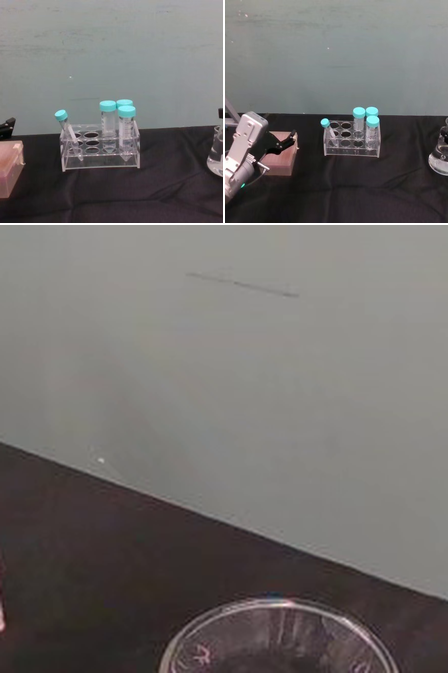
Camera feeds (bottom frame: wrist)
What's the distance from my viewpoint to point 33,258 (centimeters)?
Approx. 89.0 centimeters.
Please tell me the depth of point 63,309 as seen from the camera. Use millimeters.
Approx. 908 millimeters.
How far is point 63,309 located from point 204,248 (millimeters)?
Approx. 210 millimeters.
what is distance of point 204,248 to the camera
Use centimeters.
Approx. 78.0 centimeters.
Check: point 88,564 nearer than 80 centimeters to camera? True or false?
True.
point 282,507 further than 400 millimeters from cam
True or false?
True.
